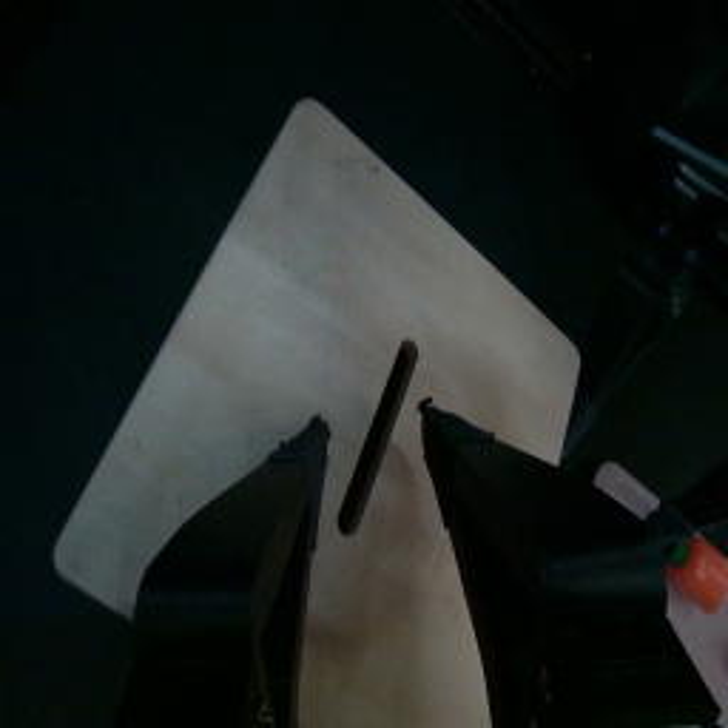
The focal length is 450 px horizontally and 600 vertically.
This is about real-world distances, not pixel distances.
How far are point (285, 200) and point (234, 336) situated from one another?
4.6 centimetres

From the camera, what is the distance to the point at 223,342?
6.13 inches

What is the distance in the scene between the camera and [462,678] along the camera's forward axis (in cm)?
16.9

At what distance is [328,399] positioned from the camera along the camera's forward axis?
0.167m

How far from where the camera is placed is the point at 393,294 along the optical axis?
0.604 feet

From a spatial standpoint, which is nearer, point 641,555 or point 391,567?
point 641,555

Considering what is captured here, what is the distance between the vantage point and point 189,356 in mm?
151

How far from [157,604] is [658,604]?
8.1cm

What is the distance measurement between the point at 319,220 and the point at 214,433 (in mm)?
74

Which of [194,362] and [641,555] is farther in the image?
[194,362]

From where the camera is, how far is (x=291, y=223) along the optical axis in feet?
0.564

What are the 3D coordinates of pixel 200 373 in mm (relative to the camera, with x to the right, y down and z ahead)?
(-56, 2, 151)

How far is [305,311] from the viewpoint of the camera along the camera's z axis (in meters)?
0.169

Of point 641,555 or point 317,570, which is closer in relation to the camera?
point 641,555

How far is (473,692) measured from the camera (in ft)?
0.556

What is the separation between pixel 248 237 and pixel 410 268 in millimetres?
67

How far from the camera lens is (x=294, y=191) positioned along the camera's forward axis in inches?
6.86

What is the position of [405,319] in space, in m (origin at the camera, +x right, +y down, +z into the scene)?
(0.016, -0.015, 0.184)

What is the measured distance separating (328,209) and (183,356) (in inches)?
2.79

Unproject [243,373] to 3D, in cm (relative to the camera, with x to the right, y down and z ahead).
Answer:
(-4.3, 0.2, 15.7)

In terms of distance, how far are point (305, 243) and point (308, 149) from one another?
0.100 ft
